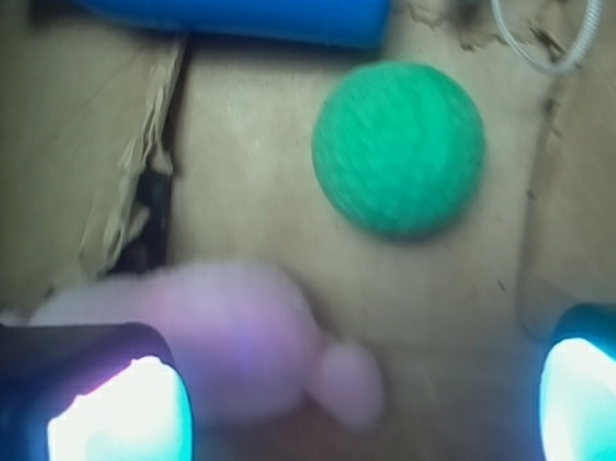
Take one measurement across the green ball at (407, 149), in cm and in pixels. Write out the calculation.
Actual size ≈ 4.1 cm
Edge pixels: (311, 149), (484, 149)
Apparent size = 484 − 311 = 173 px
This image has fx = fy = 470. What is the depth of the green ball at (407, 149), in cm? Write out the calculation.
Distance = focal length × actual size / apparent size = 470 × 4.1 / 173 = 11.1 cm
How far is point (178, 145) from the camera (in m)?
0.14
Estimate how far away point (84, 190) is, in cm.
13.4
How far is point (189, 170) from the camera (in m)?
0.14
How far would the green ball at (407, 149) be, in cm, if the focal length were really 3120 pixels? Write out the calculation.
Distance = focal length × actual size / apparent size = 3120 × 4.1 / 173 = 73.9 cm
